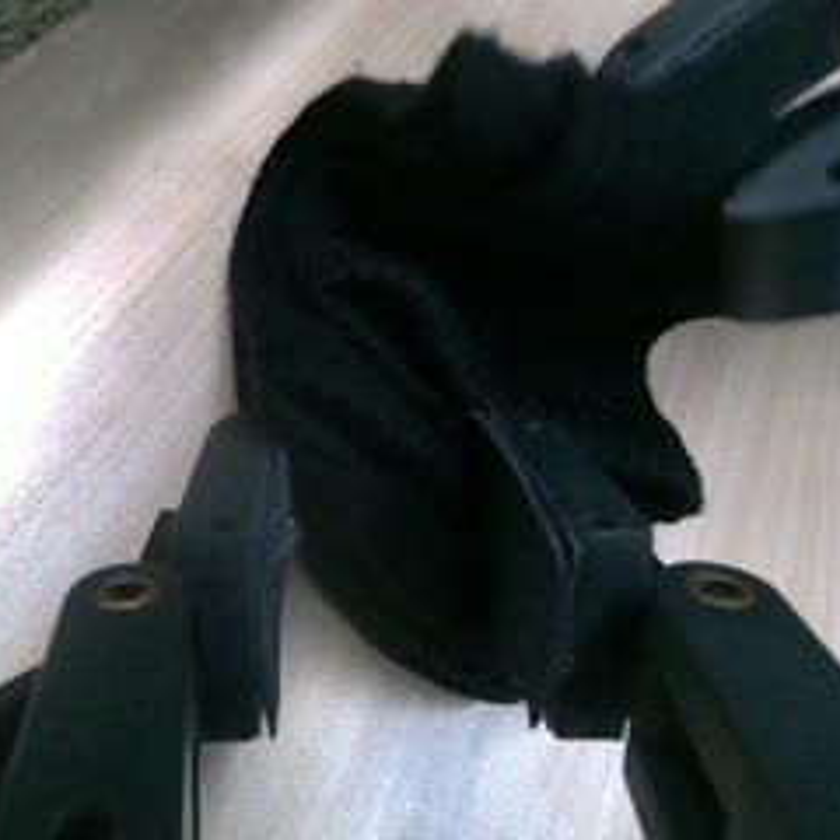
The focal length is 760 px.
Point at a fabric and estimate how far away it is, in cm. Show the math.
Position in the image: (474, 253)
Opposite edges: (392, 652), (552, 61)
Size in pixels = √((552 - 392)² + (652 - 61)²) = 612 px
True size ≈ 7.3 cm
Depth = focal length × true size / size in pixels = 760 × 7.3 / 612 = 9.1 cm
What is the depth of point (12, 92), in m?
0.120
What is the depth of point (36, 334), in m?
0.108
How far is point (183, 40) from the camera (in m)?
0.141
